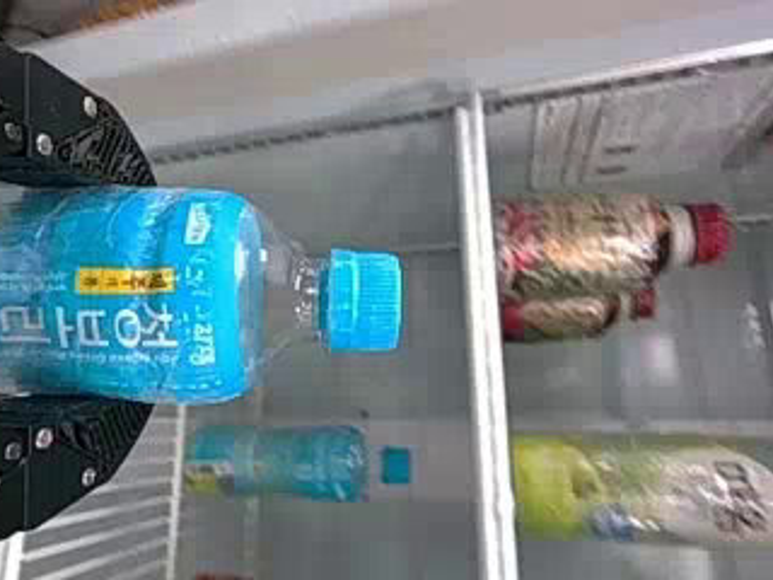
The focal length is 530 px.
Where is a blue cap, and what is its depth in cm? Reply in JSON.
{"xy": [365, 276], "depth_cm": 16.0}
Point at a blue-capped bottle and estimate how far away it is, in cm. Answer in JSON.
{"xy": [131, 293], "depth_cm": 13.5}
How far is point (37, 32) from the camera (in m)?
1.207
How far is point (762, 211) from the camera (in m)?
0.494
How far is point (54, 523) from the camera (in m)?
0.348
